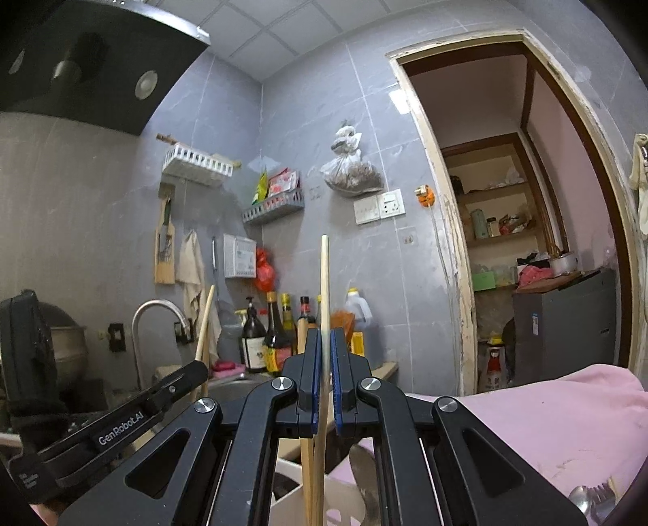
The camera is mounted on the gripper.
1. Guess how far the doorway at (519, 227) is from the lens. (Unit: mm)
1495 mm
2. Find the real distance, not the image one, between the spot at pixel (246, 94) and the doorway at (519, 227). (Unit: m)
2.13 m
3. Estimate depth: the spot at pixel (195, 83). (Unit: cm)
81 cm
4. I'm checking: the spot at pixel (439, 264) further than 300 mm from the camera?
yes
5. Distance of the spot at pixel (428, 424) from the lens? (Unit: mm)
61 mm
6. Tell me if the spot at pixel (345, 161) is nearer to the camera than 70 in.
yes
